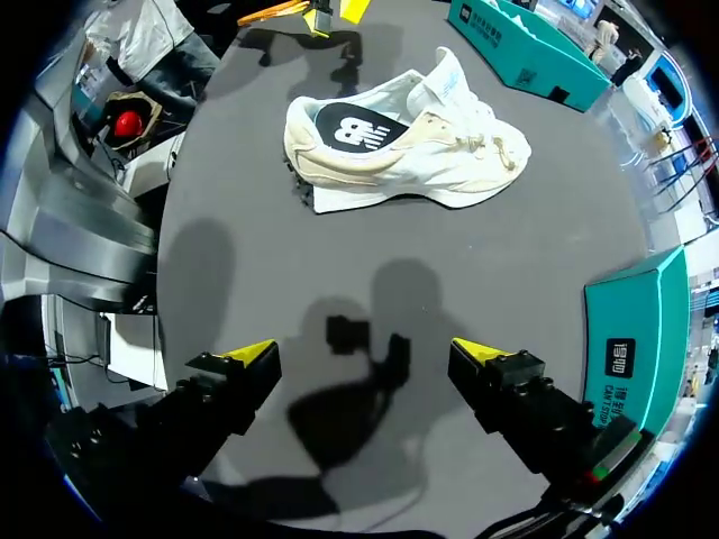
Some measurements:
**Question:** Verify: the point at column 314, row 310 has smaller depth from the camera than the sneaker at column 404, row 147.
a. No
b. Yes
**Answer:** a.

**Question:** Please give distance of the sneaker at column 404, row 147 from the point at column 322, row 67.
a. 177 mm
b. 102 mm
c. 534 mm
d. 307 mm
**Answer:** d.

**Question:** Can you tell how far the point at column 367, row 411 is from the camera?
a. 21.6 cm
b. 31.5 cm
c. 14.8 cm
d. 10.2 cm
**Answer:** a.

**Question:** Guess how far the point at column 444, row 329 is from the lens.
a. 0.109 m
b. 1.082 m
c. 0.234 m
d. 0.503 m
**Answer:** c.

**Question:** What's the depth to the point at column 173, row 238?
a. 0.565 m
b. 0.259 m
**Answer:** b.

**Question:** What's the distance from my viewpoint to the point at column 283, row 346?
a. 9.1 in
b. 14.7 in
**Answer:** a.

